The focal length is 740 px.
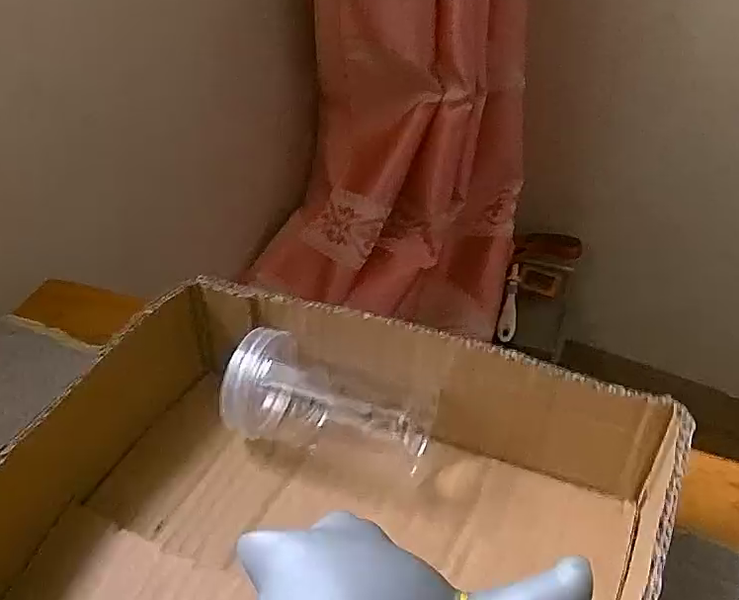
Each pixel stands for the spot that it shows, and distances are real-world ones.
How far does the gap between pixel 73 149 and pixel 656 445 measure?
0.498 metres

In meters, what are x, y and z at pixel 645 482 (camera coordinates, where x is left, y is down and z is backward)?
(-0.128, 0.081, -0.316)

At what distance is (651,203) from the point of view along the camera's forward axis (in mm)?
1041

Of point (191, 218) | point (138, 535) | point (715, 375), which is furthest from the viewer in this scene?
point (715, 375)

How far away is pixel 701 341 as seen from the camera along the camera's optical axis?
111.3 cm

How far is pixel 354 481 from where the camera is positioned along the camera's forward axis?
333 mm

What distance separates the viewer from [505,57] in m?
0.810

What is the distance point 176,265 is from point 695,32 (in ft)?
2.392

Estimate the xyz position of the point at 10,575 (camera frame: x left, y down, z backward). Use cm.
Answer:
(15.7, 11.1, -27.4)

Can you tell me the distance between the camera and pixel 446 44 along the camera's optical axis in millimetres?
749

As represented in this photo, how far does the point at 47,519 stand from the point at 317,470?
0.422ft

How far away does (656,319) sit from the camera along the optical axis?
113.1cm

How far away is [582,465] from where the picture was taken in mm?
326

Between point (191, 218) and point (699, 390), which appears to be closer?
point (191, 218)

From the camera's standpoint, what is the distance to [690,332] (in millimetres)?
1114

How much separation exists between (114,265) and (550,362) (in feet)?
2.031

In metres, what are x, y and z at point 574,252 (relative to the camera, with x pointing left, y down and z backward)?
(-0.308, -0.079, -1.091)

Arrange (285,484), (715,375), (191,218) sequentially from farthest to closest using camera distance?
(715,375) > (191,218) > (285,484)

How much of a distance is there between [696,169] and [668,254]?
0.484 ft

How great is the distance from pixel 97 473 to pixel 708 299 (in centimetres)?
99.6

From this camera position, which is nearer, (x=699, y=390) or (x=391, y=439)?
(x=391, y=439)

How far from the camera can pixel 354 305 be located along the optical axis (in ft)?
2.707

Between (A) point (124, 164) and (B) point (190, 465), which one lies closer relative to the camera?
(B) point (190, 465)
